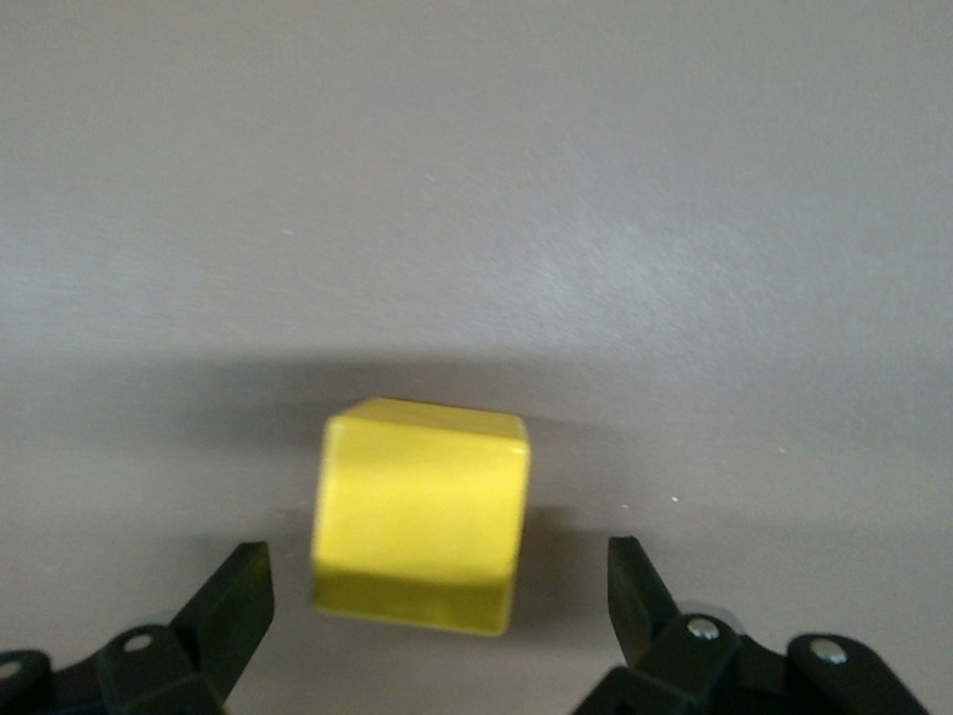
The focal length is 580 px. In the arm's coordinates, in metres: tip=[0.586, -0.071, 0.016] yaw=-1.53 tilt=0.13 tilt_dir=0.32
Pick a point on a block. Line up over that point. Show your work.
Block: pixel (422, 487)
Spot straight below the gripper: (442, 569)
Error right in the picture ~ -0.002 m
Error up in the picture ~ 0.029 m
Picture right, in the arm's axes = (cos(yaw), sin(yaw)) = (cos(-1.53), sin(-1.53)) = (0.041, -0.999)
Picture up, in the arm's axes = (-sin(yaw), cos(yaw)) = (0.999, 0.041)
Move = error right * picture right + error up * picture up = -0.002 * (0.041, -0.999) + 0.029 * (0.999, 0.041) = (0.029, 0.003) m
Goal = tip + move = (0.586, -0.071) + (0.029, 0.003) = (0.615, -0.068) m
Distance to move = sqrt(0.029**2 + 0.003**2) = 0.029 m
Lined up already (within 0.02 m)? 0.029 >= 0.02, so no
